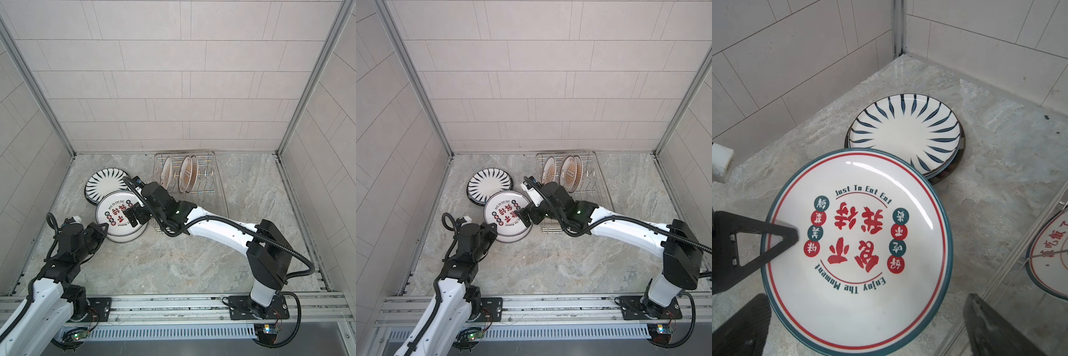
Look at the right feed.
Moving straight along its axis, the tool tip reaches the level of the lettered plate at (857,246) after 11 cm.
